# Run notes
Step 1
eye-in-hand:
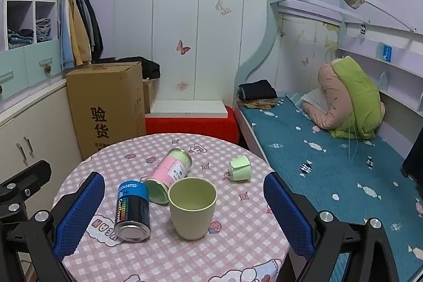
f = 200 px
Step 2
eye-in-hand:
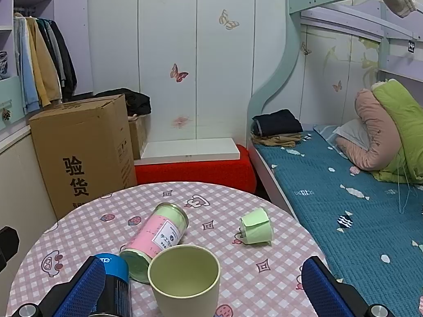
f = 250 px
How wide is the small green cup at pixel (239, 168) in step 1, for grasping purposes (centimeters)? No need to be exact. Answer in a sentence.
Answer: I'd estimate 6 cm.
